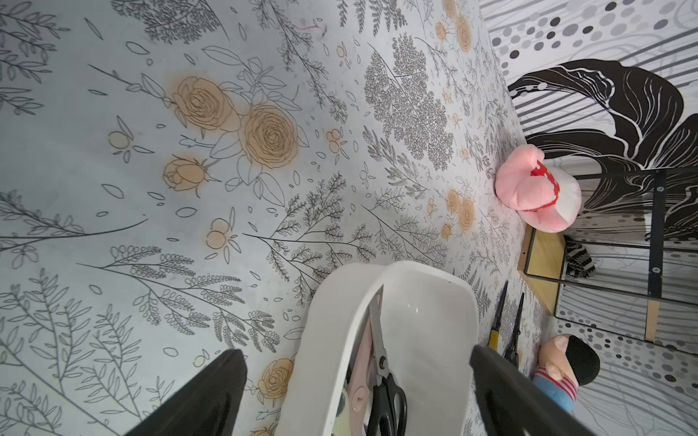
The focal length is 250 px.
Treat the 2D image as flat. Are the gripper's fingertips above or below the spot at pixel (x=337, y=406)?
Above.
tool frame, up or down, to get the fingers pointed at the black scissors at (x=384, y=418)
Down.
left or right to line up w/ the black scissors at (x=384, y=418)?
Right.
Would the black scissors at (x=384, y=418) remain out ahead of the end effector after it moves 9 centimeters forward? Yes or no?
No.
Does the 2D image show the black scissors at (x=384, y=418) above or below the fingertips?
Below.
